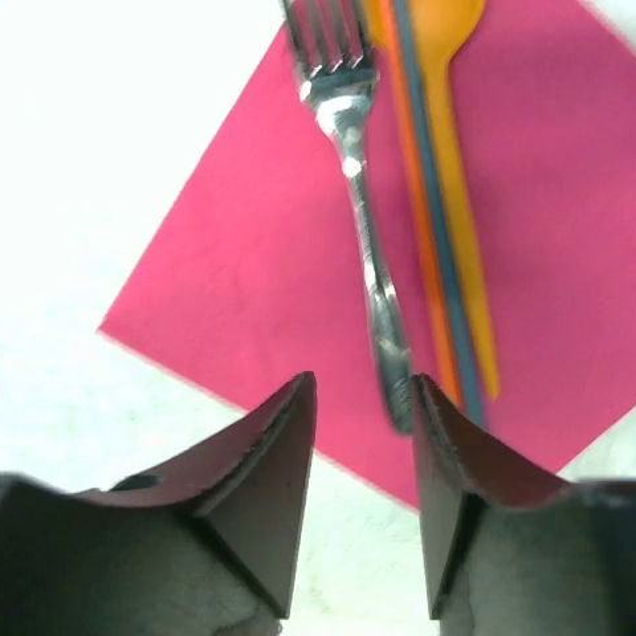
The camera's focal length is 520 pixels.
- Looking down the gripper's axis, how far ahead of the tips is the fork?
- 3.7 inches
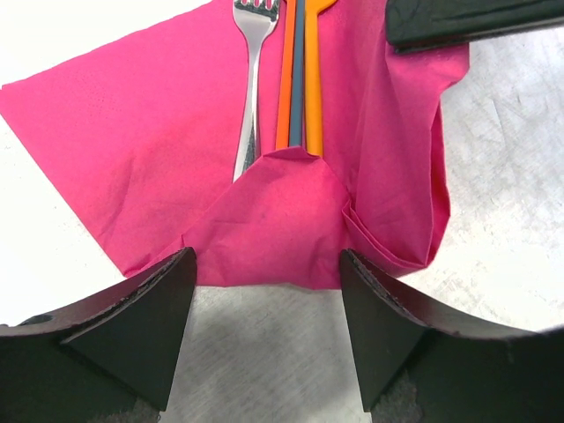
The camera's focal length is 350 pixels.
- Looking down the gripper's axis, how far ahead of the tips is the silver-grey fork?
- 4.9 inches
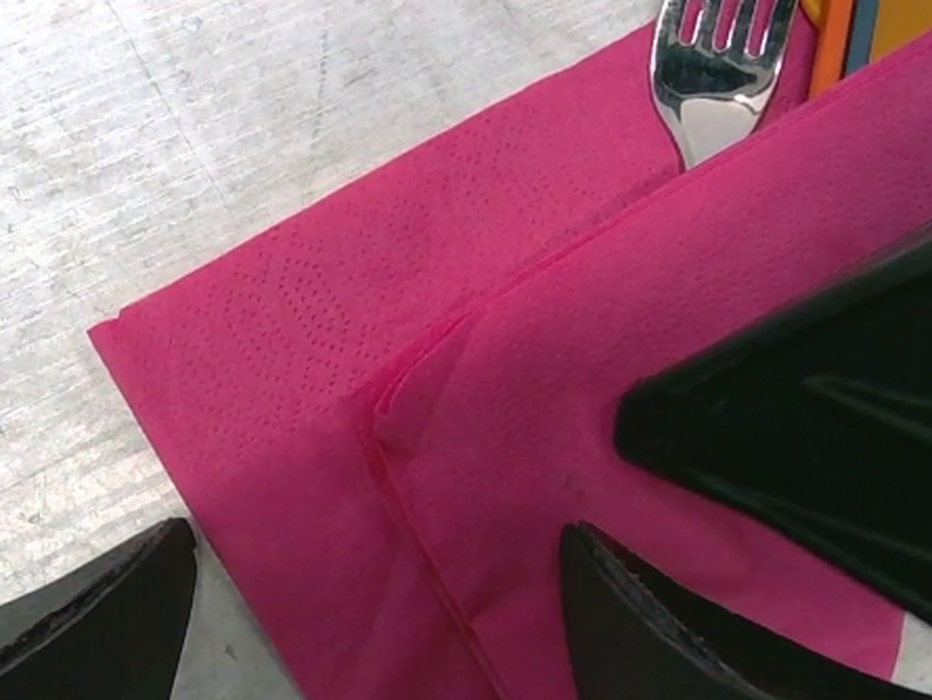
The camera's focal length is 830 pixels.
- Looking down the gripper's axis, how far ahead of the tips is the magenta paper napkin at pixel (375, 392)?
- 0.9 inches
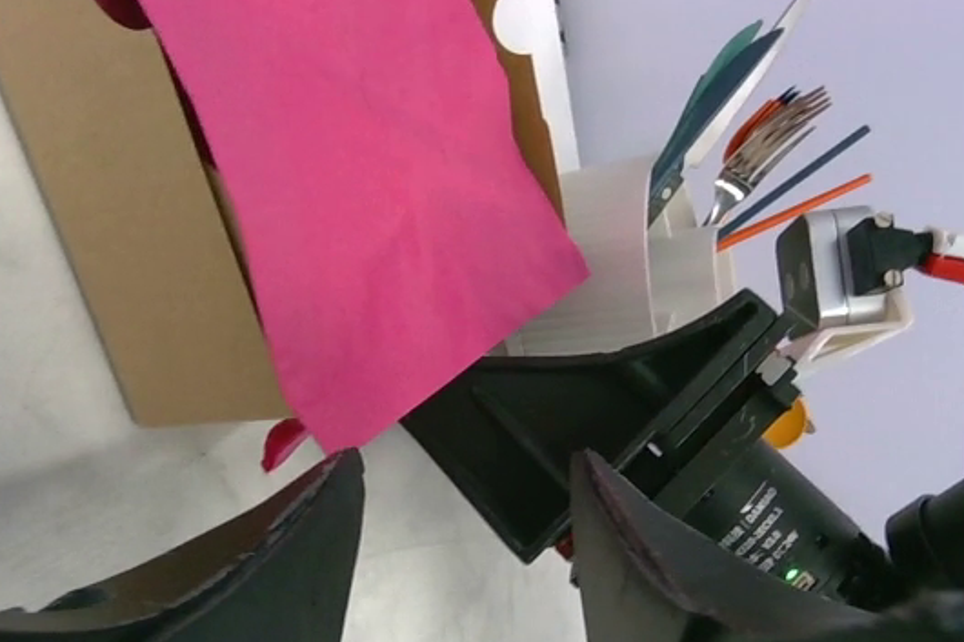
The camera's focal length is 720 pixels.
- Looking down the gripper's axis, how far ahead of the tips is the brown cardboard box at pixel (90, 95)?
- 2.6 inches
